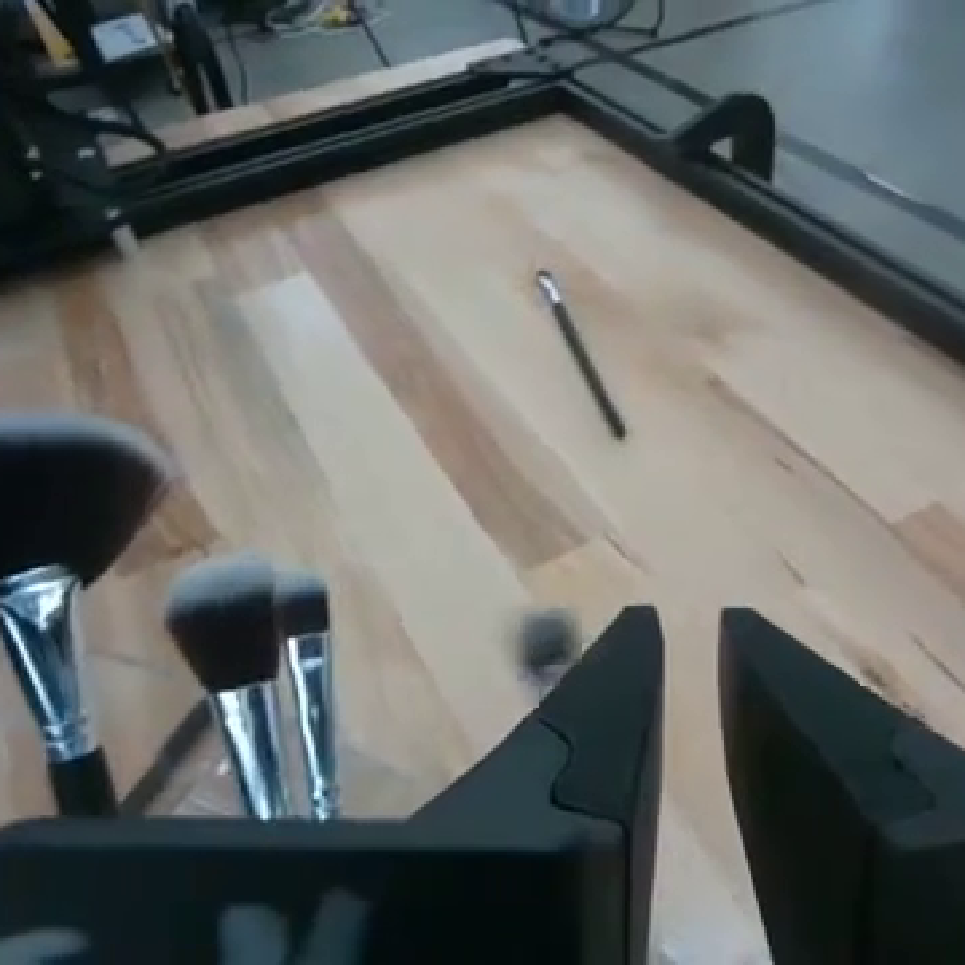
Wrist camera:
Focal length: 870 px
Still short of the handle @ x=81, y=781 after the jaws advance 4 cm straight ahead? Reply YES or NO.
YES
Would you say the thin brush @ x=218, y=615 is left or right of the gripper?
left
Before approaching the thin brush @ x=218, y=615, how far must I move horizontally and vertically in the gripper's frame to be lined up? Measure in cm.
9.1 cm left / 3.3 cm down
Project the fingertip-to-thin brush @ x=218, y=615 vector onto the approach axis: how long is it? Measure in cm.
approx. 6.4 cm
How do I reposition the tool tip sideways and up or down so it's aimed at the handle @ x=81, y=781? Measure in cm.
13.4 cm left / 8.0 cm down
